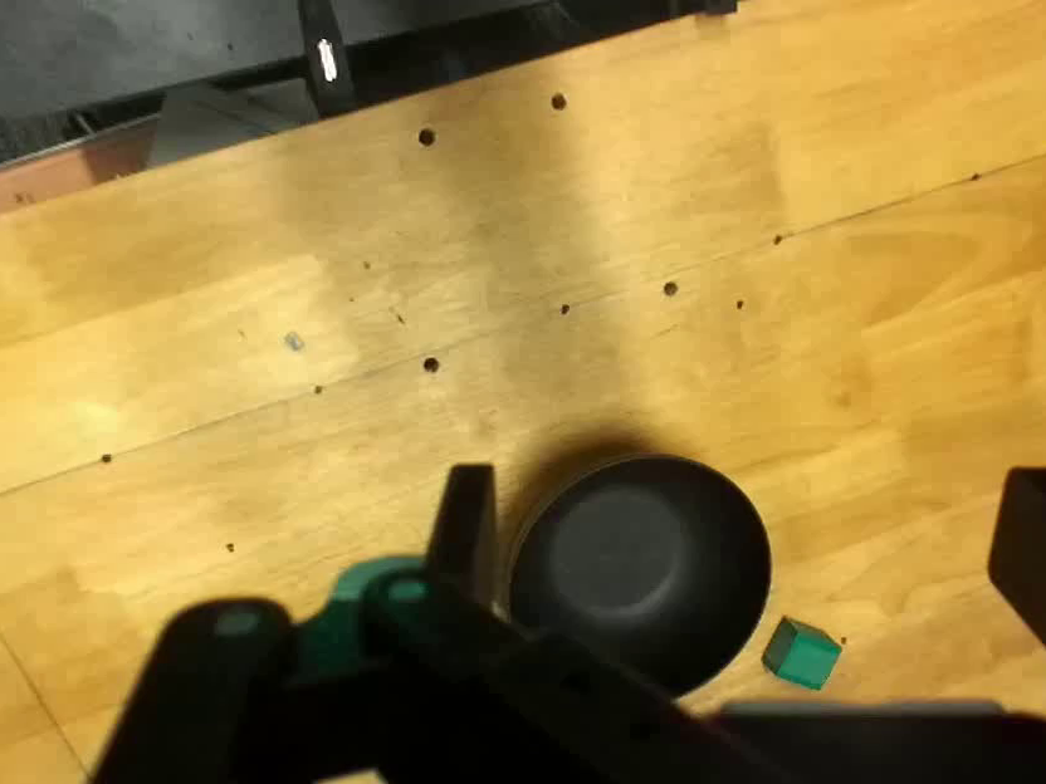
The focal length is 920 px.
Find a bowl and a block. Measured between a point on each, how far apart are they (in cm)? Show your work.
Bowl: pixel (643, 553), depth ≈ 62.0 cm
Block: pixel (805, 655), depth ≈ 65.2 cm
Offset across the image ≈ 13.9 cm
Depth offset = 65.2 - 62.0 = 3.2 cm
Distance = sqrt(offset across the image^2 + depth offset^2) = sqrt(13.9^2 + 3.2^2) = 14.3 cm
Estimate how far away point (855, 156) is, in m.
0.587
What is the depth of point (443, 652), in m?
0.101
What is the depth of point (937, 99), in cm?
59.0
